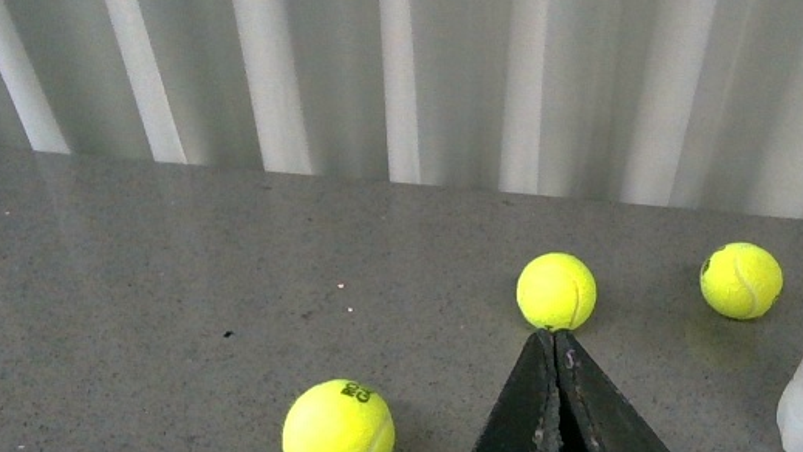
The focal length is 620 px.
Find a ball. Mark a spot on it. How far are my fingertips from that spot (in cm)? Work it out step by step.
Where the fingertips would meet: pixel (539, 357), depth: about 10.2 cm
Ball: pixel (339, 434), depth: about 35.3 cm
Ahead = object depth - fingertip depth = 35.3 - 10.2 = 25.1 cm
Right of the fingertips: about -9.2 cm
Down from the fingertips: about 9.7 cm
Distance = sqrt(ahead^2 + right^2 + down^2) = sqrt(25.1^2 + (-9.2)^2 + 9.7^2) = 28.4 cm
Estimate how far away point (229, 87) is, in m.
0.731
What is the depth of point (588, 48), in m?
0.649
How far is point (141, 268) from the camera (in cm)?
57.1
